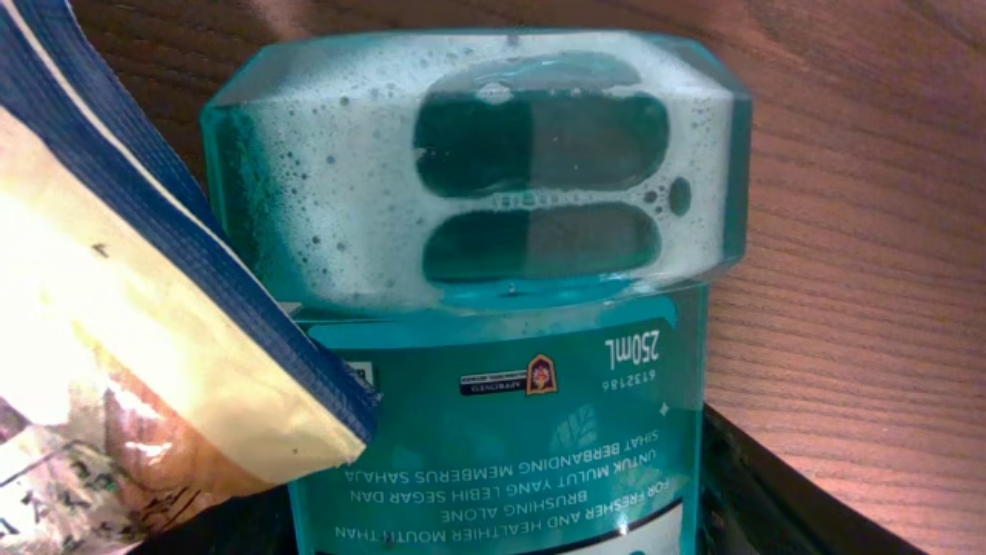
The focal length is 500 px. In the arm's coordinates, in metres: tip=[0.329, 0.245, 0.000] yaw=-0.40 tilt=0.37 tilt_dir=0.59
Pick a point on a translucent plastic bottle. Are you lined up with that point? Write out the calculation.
Translucent plastic bottle: at (478, 182)
Spot straight below the gripper: (476, 433)
Offset right in the picture ≈ -0.008 m
Offset up in the picture ≈ 0.050 m
Picture right, in the arm's axes = (cos(yaw), sin(yaw)) = (cos(-0.40), sin(-0.40)) = (0.921, -0.389)
Picture up, in the arm's axes = (-sin(yaw), cos(yaw)) = (0.389, 0.921)
Move = offset right · picture right + offset up · picture up = -0.008 · (0.921, -0.389) + 0.050 · (0.389, 0.921) = (0.012, 0.049) m
Goal = tip + move = (0.329, 0.245) + (0.012, 0.049) = (0.341, 0.294) m
Distance to move = √(0.012² + 0.049²) = 0.050 m
Lined up (within 0.02 m)? 0.050 ≥ 0.02, so no
